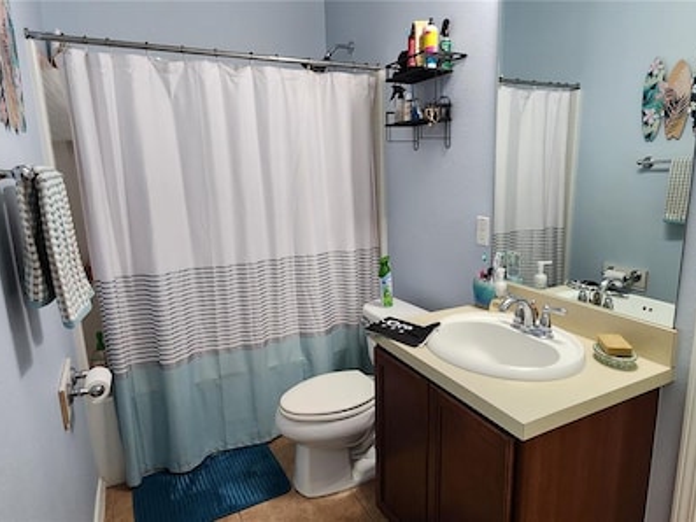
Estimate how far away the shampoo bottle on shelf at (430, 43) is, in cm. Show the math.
Endpoints: (431, 19), (428, 68)
Physical size ≈ 18.4 cm
Size in pixels = √((431 - 428)² + (68 - 19)²) = 49 px
Focal length ≈ 470 px
Distance = focal length · physical size / size in pixels = 470 · 18.4 / 49 = 176.5 cm
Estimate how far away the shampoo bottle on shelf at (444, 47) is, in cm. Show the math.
Endpoints: (445, 18), (445, 69)
Physical size ≈ 19.7 cm
Size in pixels = 69 - 18 = 51 px
Distance = focal length · physical size / size in pixels = 470 · 19.7 / 51 = 181.5 cm
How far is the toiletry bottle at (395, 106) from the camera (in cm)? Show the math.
Endpoints: (400, 85), (394, 124)
Physical size ≈ 17.3 cm
Size in pixels = √((400 - 394)² + (124 - 85)²) = 39 px
Distance = focal length · physical size / size in pixels = 470 · 17.3 / 39 = 208.5 cm
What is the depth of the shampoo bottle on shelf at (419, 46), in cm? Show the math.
Endpoints: (420, 19), (415, 66)
Physical size ≈ 17.9 cm
Size in pixels = √((420 - 415)² + (66 - 19)²) = 47 px
Distance = focal length · physical size / size in pixels = 470 · 17.9 / 47 = 179.0 cm
